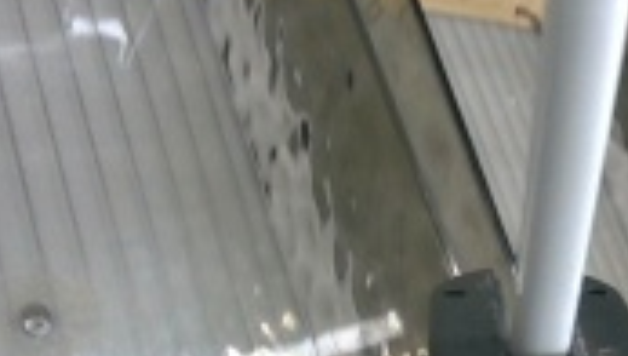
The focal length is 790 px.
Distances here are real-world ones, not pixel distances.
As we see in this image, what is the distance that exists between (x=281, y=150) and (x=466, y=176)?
7.2 centimetres

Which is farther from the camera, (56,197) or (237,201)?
(237,201)

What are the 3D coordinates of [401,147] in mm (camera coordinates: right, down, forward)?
(23, -8, 202)

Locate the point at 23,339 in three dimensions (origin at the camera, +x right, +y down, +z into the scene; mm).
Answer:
(-72, 41, 209)

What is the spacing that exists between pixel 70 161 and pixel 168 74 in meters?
0.05

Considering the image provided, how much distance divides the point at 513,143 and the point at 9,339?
208mm

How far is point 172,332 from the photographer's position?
0.23 metres

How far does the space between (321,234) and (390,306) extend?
3.6cm

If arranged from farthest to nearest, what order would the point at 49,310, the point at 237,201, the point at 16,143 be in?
the point at 237,201 > the point at 16,143 > the point at 49,310

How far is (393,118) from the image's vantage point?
0.20 m

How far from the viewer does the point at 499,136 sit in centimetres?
32.7

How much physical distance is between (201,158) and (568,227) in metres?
0.19

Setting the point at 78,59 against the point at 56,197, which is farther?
the point at 78,59

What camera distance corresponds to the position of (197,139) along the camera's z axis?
0.862 ft

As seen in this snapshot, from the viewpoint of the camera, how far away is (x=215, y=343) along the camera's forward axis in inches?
9.00

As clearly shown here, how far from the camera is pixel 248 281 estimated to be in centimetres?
24.3

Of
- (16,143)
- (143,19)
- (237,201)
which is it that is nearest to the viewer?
(16,143)

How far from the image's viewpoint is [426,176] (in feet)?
0.64

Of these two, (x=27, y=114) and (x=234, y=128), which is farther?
(x=234, y=128)

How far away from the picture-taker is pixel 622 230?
335 mm

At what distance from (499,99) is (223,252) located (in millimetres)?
153

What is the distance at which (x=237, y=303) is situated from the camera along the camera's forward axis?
0.782ft

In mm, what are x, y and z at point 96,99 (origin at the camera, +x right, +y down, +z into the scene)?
(-63, -22, 254)
